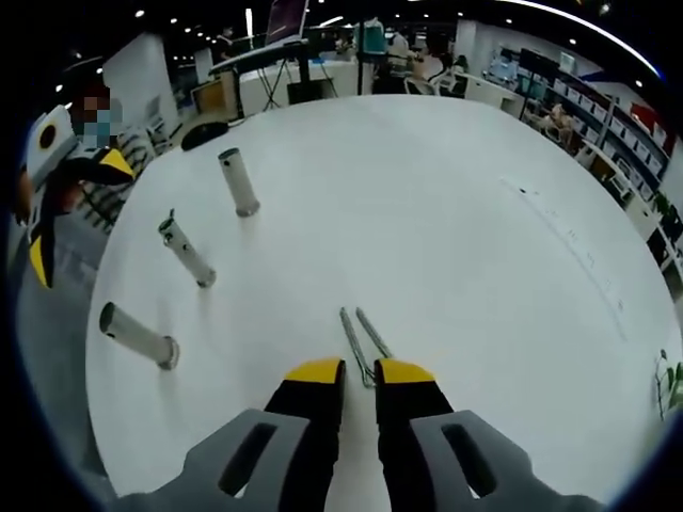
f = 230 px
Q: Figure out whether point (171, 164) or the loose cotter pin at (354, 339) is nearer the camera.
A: The loose cotter pin at (354, 339) is closest.
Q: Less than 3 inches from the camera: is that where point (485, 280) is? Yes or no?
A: No
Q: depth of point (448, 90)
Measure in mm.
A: It's roughly 2384 millimetres from the lens.
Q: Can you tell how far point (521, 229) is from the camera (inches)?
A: 7.4 inches or so.
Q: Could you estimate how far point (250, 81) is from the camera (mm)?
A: It's 1283 millimetres away.
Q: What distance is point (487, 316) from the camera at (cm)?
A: Around 13.6 centimetres.
